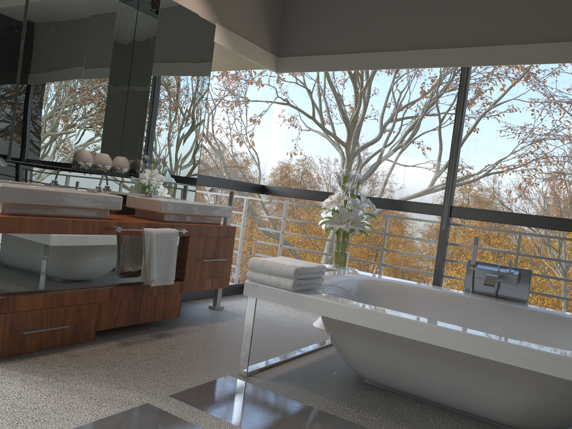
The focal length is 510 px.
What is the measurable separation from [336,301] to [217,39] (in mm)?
2697

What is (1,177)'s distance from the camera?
9.50 ft

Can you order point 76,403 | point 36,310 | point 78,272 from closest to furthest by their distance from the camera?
point 76,403
point 36,310
point 78,272

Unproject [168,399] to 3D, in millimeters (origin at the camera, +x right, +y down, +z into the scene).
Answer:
(-528, 833, 2310)

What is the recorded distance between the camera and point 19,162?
9.76ft

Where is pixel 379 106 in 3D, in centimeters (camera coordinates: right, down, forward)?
(122, -142, 669)

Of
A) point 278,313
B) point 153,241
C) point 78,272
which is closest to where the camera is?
point 78,272

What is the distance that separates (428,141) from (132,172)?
3.75 meters

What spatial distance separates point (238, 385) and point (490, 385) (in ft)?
3.92

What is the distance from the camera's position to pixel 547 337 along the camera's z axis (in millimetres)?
2956

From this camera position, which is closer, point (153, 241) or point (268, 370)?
point (268, 370)

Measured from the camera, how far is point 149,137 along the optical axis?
147 inches

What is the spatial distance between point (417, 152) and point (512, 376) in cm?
421

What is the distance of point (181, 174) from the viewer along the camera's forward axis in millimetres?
4080

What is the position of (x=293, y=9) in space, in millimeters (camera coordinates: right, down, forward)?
(72, -1981, 4941)

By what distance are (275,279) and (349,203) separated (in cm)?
142

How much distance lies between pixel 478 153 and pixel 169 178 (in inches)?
140

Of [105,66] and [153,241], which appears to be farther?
[105,66]

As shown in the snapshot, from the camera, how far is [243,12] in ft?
14.7

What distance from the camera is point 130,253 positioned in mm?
3212

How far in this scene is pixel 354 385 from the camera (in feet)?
9.20

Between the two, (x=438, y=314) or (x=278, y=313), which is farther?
(x=278, y=313)

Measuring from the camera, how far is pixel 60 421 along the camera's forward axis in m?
1.98
